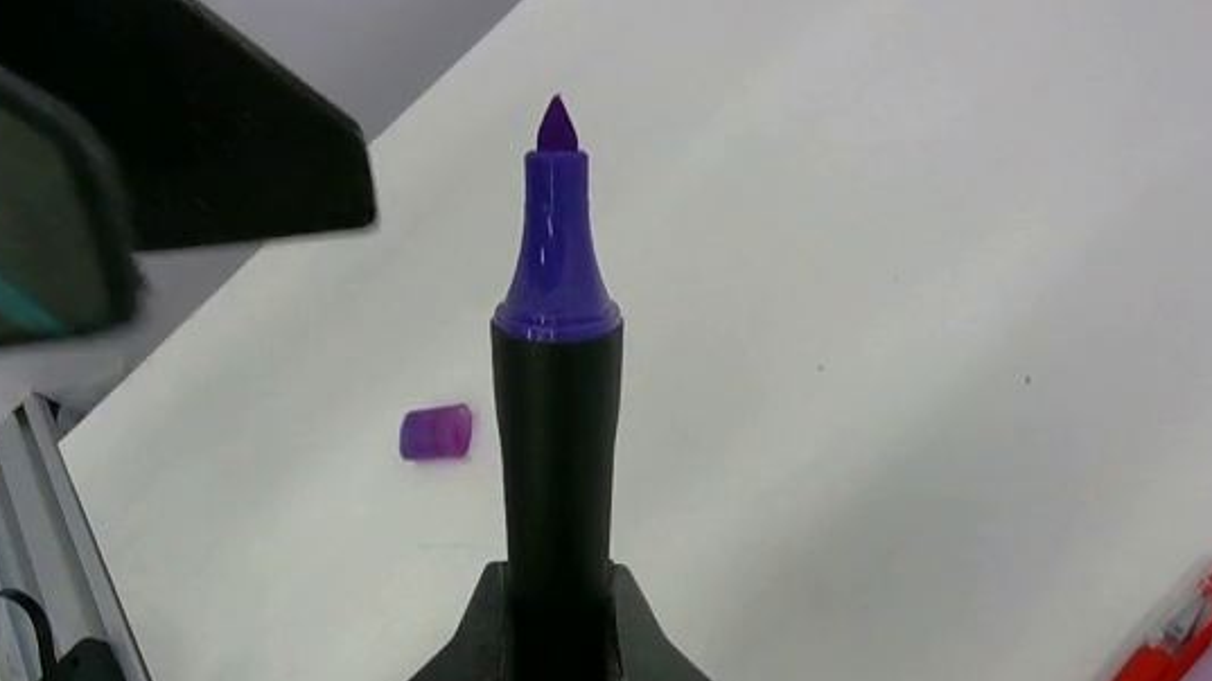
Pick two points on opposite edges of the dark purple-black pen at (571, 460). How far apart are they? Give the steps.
Real size ≈ 1.4 cm
Edges: (504, 460), (612, 460)
Size in pixels = 612 - 504 = 108 px
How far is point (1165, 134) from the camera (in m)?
0.343
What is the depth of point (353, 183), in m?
0.106
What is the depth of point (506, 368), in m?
0.106
